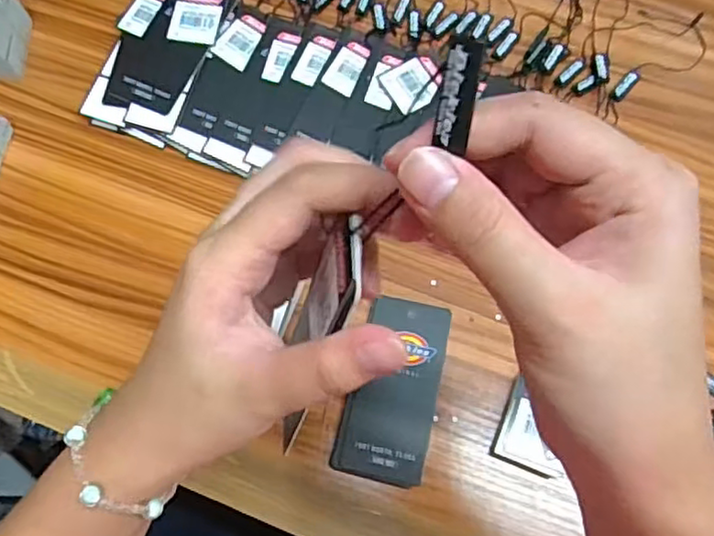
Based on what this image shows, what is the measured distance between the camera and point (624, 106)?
47.1cm

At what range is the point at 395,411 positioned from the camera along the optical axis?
0.387 meters

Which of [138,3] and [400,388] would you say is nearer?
[400,388]

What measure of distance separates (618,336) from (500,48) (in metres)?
0.372

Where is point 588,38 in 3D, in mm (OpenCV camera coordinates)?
(172, -170, 489)

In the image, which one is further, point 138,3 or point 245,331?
point 138,3

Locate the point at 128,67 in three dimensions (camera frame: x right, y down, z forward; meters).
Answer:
(-0.163, -0.142, 0.465)

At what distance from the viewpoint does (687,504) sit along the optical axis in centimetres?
17.3

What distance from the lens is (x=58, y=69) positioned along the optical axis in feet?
1.621

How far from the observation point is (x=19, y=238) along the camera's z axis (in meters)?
0.444

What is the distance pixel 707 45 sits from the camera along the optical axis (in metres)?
0.491

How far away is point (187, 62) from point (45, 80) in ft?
0.381

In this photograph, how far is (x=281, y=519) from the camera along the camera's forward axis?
1.242 ft

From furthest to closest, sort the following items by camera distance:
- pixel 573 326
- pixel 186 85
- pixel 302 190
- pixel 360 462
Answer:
pixel 186 85, pixel 360 462, pixel 302 190, pixel 573 326

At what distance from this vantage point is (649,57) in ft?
1.589

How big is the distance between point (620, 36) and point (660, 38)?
0.099 ft

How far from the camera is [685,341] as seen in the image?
16.5cm

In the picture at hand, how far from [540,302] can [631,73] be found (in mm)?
387

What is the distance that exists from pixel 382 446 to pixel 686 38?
376 millimetres

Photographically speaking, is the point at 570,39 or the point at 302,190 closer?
the point at 302,190

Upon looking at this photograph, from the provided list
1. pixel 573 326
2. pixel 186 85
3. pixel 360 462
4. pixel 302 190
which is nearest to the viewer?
pixel 573 326

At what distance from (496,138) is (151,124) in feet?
1.126

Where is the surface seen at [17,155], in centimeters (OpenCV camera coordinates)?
(-24.1, -8.0, 46.2)
